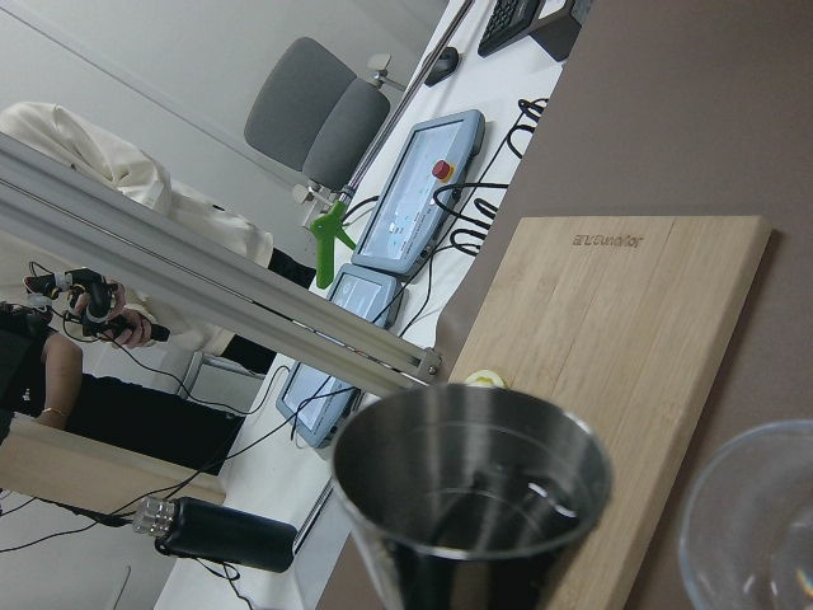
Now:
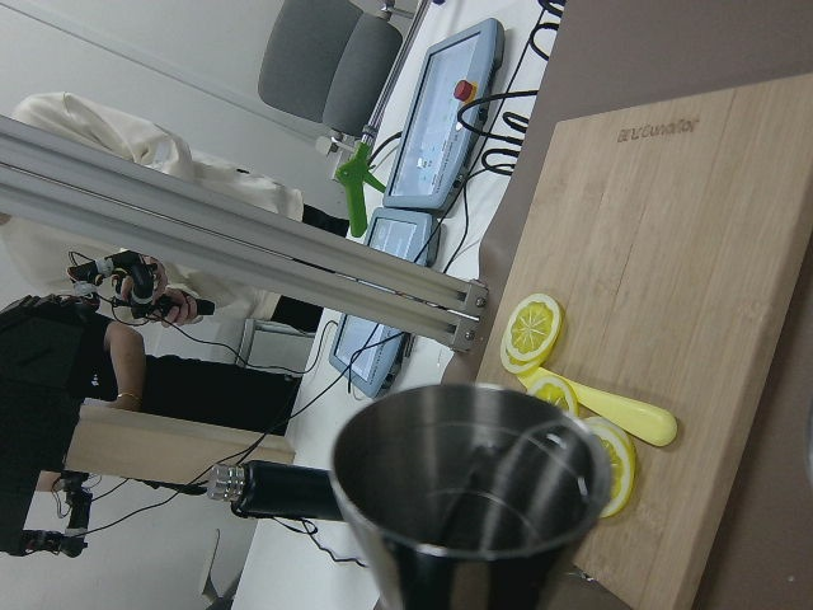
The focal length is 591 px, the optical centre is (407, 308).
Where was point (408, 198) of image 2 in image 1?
[376, 259]
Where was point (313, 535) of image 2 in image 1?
[233, 582]
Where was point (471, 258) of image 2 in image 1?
[429, 326]
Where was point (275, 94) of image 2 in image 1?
[260, 138]
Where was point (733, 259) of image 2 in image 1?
[658, 365]
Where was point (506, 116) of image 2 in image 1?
[477, 201]
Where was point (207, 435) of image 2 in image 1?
[139, 465]
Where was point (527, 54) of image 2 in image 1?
[503, 149]
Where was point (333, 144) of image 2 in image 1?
[309, 193]
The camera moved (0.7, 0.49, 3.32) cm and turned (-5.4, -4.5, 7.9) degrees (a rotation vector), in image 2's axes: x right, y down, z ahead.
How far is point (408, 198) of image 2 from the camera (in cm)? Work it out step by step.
Same point in image 1: (376, 259)
Lens distortion: small
Corrected for the turn = (376, 259) rotated by (5.4, 4.5, -7.9) degrees = (412, 204)
Shift in y = 204 - 198 = 6 px, too small to triangulate
Depth ≈ 96.6 cm
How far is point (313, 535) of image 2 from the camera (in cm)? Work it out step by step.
Same point in image 1: (233, 582)
Lens distortion: small
Corrected for the turn = (233, 582) rotated by (5.4, 4.5, -7.9) degrees = (321, 530)
Shift in x = 321 - 313 = 8 px, too small to triangulate
Depth ≈ 101.6 cm
